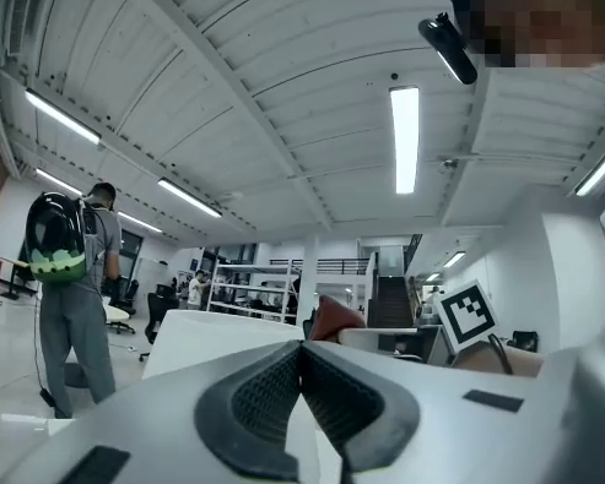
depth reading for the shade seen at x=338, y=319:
0.8 ft
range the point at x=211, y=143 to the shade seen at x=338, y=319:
8.5 ft
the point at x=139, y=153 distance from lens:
6.7 ft
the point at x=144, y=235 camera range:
13.8 ft
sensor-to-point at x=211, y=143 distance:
6.8 ft
